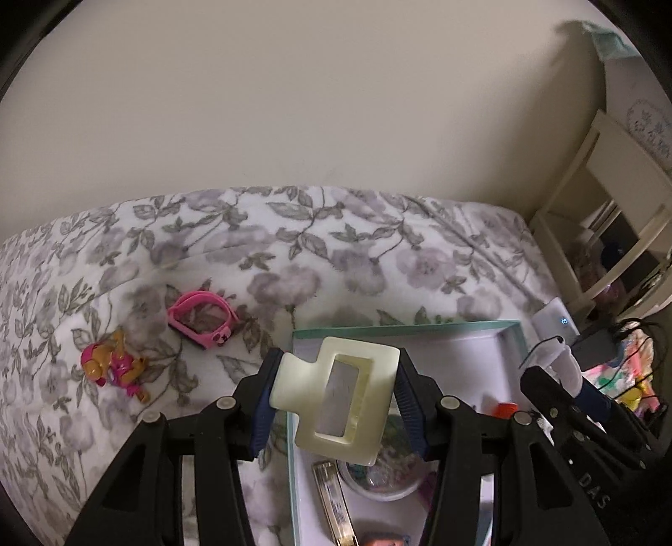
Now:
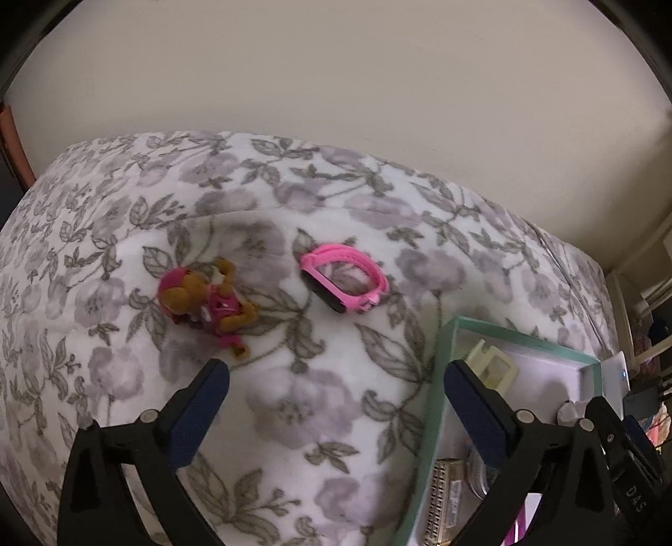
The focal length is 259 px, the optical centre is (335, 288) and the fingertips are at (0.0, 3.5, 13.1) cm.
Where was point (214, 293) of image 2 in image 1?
[113, 358]
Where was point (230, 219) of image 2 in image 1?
[120, 291]
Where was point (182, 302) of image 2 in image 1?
[94, 370]
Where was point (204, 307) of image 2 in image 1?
[109, 371]
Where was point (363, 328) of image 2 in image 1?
[224, 358]
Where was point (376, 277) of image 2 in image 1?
[226, 311]
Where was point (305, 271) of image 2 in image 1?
[170, 323]
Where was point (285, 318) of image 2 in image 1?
[167, 363]
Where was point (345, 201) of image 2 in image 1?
[204, 245]
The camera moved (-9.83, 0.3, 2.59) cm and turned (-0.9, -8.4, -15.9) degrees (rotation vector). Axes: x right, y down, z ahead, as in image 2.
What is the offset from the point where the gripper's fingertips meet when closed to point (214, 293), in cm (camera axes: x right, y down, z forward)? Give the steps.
Same point in image 1: (113, 358)
Lens distortion: too large to triangulate
Estimated depth: about 16.3 cm
Right of the camera: about -8.3 cm
Down from the camera: about 0.3 cm
From the fingertips = (right, down, depth) - fingertips = (-8.3, 0.3, 16.3) - (0.0, 3.5, 13.1) = (-8.3, -3.2, 3.2) cm
Is that point where the fingertips would close? no
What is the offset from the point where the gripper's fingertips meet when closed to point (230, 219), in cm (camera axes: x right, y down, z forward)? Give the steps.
Same point in image 1: (120, 291)
Lens distortion: too large to triangulate
Estimated depth: about 21.7 cm
Right of the camera: about -9.5 cm
Down from the camera: about -6.4 cm
From the fingertips = (right, down, depth) - fingertips = (-9.5, -6.4, 21.7) - (0.0, 3.5, 13.1) = (-9.5, -9.9, 8.6) cm
Is that point where the fingertips would close? no
